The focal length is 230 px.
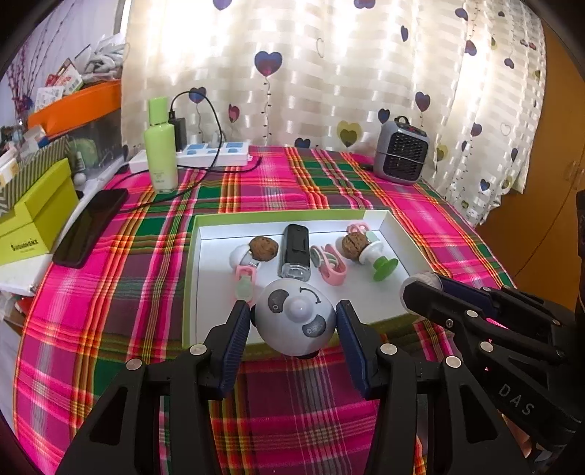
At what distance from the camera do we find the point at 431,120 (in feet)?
1.621

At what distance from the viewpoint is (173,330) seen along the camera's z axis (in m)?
0.166

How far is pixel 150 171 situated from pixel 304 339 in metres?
0.329

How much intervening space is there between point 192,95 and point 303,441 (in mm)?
647

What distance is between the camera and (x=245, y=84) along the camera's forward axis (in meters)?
0.411

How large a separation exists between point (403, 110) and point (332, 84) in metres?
0.228

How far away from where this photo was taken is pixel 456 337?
0.087 m

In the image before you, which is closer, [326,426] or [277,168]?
[326,426]

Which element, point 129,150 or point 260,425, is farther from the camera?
point 129,150

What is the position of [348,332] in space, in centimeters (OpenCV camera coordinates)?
(2.5, 3.6, 9.1)

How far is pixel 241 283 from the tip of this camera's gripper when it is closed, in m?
0.071

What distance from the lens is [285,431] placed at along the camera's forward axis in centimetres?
12.3

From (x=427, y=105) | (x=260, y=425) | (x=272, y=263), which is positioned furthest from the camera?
(x=427, y=105)

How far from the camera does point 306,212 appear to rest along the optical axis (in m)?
0.254

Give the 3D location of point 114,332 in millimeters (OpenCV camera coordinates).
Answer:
(-165, 78, 150)

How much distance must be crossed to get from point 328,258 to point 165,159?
273mm

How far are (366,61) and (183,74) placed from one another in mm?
449

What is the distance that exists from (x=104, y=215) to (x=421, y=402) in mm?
441

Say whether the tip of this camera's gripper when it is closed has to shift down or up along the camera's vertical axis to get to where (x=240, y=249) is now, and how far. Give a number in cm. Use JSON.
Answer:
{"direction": "up", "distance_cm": 3.4}

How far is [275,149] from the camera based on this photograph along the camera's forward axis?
487mm

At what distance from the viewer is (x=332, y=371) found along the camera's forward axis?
16.2cm

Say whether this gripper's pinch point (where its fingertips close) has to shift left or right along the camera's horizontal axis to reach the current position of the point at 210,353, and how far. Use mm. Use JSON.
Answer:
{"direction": "left", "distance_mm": 31}

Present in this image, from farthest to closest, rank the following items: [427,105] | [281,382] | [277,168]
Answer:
[427,105] → [277,168] → [281,382]

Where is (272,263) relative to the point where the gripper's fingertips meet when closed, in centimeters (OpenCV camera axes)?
(-2.1, -1.9, 10.5)

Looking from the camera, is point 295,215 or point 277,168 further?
point 277,168

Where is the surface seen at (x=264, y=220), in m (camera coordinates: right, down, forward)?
(-0.031, -0.031, 0.249)

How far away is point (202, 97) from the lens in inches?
17.01
